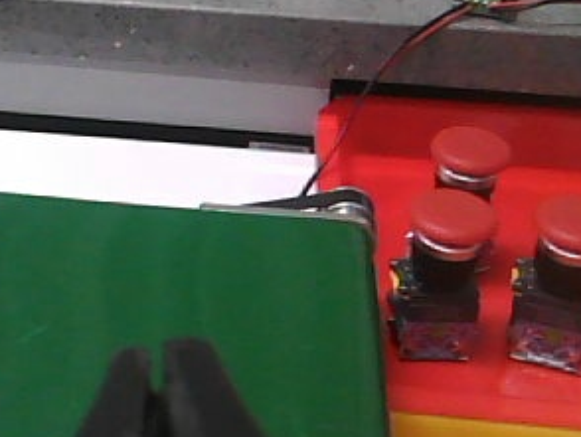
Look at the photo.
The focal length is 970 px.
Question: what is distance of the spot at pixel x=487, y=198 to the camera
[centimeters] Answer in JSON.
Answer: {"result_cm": 49}

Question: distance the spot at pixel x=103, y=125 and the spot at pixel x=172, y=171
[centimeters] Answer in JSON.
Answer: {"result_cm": 7}

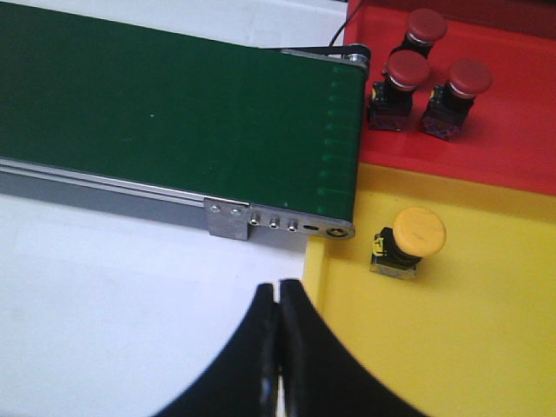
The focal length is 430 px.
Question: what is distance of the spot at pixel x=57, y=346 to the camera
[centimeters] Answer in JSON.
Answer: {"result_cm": 33}

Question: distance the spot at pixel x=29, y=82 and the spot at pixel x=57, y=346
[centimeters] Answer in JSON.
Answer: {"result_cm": 21}

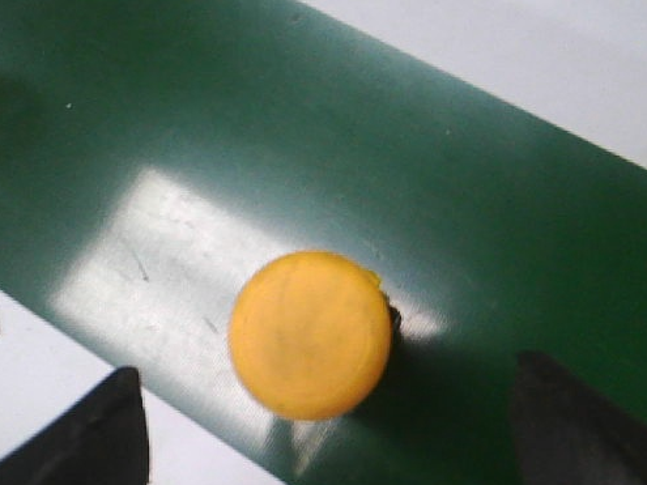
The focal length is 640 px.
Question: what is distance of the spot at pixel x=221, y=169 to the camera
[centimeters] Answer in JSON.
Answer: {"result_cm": 23}

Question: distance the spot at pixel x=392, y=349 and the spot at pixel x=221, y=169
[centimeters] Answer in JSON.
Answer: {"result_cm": 9}

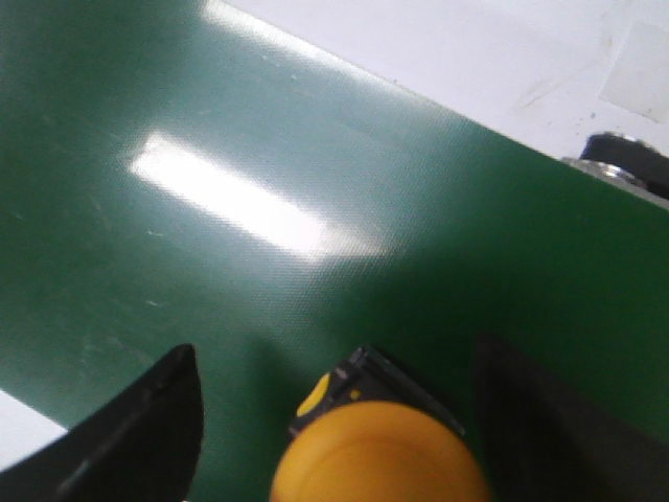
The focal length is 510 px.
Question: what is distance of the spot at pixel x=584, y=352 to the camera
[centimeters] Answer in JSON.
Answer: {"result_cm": 16}

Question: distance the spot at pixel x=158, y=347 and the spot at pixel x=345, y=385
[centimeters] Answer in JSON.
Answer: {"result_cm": 6}

